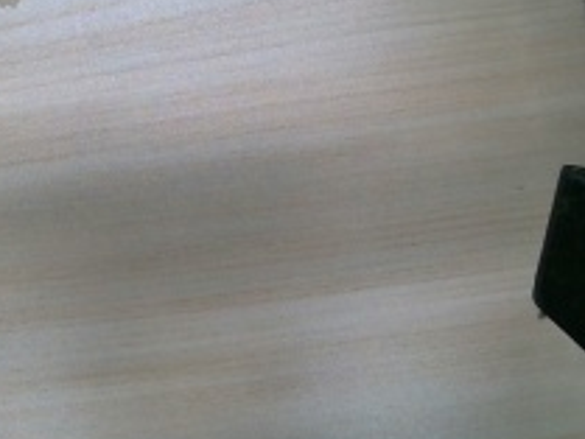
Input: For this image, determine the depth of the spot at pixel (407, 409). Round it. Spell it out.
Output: Fifteen centimetres.
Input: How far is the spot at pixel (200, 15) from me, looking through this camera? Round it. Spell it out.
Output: Fourteen centimetres.
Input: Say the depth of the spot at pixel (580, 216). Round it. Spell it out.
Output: Nine centimetres.
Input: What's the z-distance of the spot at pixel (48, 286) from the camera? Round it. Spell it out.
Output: Thirteen centimetres.
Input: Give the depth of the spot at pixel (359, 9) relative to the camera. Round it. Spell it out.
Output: Fifteen centimetres.
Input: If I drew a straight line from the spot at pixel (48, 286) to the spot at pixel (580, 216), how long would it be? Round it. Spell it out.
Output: Ten centimetres.
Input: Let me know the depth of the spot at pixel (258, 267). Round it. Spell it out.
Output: Fourteen centimetres.
